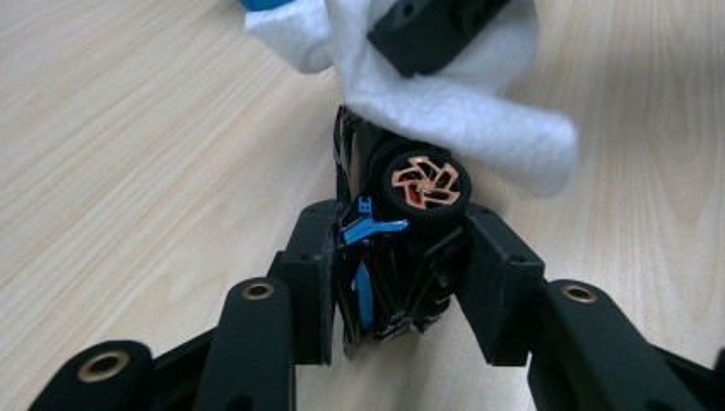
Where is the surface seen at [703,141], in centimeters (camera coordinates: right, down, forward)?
(16.7, -3.1, 18.0)

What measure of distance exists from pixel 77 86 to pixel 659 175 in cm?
33.2

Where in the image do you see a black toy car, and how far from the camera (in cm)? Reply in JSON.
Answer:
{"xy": [389, 257], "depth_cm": 7.9}

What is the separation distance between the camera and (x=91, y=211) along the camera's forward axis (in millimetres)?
174

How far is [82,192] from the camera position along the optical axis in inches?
7.16

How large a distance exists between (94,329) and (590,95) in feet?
0.857

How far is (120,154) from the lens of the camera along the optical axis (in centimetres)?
19.6

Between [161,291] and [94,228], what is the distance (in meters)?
0.052

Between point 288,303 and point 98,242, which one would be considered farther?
point 98,242

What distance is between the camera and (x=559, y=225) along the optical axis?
156 millimetres

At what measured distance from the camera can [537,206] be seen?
16.3cm

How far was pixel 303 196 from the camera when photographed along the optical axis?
173mm

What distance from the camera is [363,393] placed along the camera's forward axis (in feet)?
0.402

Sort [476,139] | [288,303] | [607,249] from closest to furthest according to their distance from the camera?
[288,303]
[476,139]
[607,249]

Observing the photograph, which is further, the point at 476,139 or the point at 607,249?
the point at 607,249

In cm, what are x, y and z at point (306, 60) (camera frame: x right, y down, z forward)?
(-1.7, -4.3, 11.1)

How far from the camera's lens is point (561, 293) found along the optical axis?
66 mm

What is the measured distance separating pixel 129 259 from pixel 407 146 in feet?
0.448
